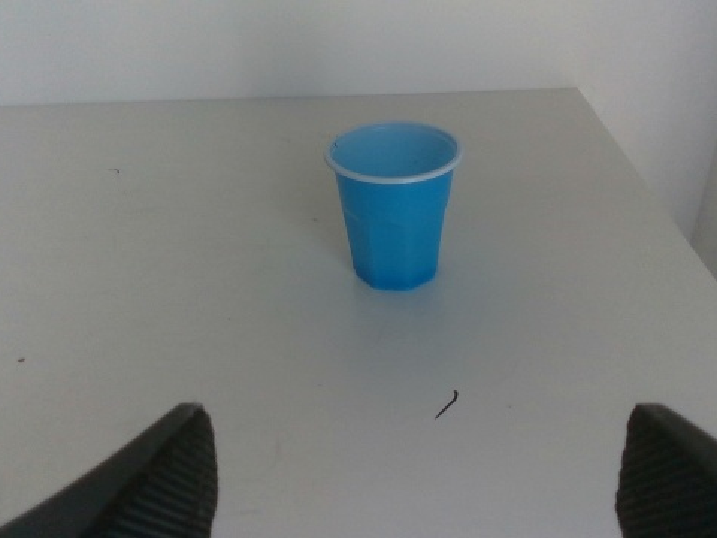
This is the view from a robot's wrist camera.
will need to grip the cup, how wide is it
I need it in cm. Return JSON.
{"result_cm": 5.8}

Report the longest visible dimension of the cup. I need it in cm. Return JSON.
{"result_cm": 9.5}

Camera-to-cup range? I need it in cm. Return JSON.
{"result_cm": 33.9}

